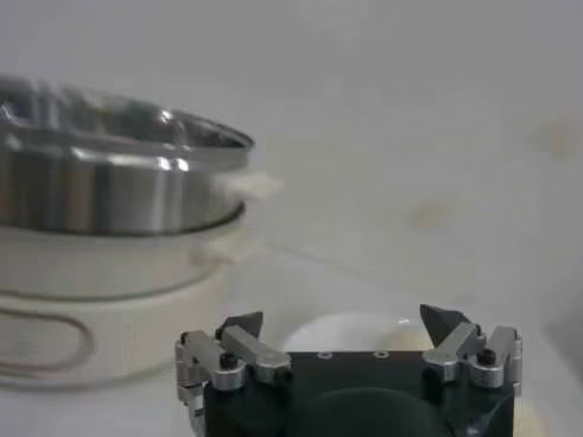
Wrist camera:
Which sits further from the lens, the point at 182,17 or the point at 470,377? point at 182,17
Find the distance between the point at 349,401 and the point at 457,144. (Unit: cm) 56.3
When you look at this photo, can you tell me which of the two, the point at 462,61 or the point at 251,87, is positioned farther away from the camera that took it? point at 251,87
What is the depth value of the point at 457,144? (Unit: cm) 60.4
